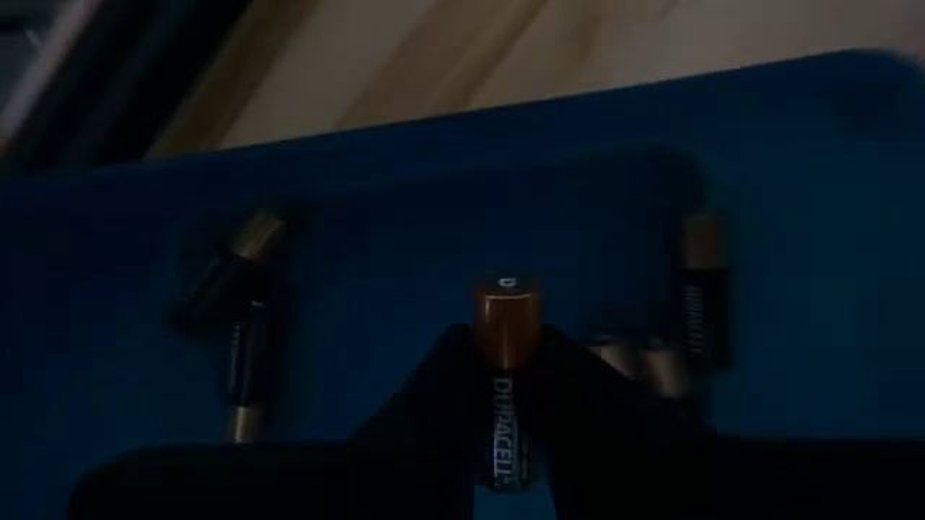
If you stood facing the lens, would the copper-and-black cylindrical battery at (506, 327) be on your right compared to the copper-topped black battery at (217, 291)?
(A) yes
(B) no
B
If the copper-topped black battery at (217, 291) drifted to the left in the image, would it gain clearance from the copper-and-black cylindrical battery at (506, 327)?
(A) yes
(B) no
A
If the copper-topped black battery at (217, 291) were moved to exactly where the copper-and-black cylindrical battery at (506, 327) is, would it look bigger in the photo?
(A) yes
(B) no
A
